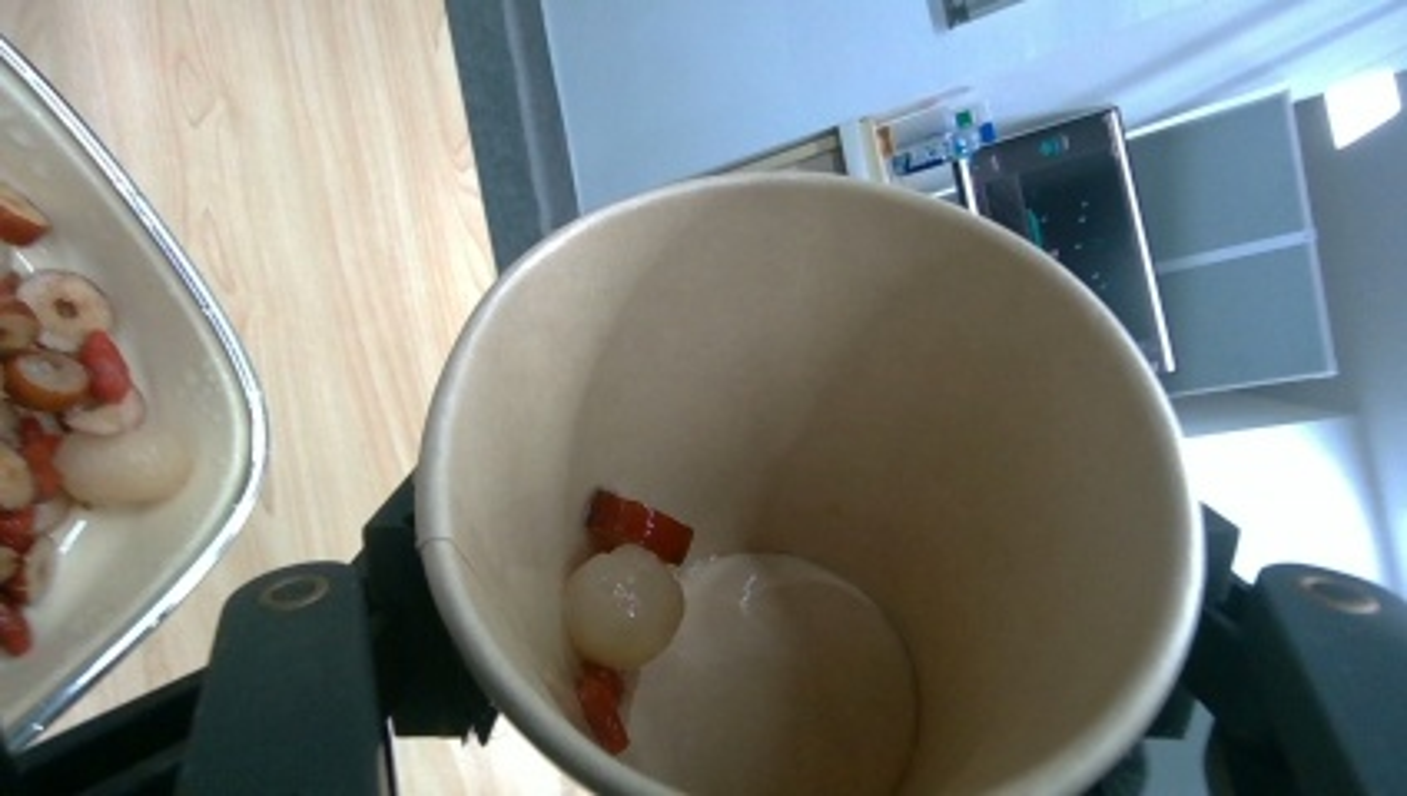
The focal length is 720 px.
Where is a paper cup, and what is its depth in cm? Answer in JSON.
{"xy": [814, 499], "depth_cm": 14.3}
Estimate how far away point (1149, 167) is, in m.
2.07
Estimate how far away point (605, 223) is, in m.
0.09
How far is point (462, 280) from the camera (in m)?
0.45
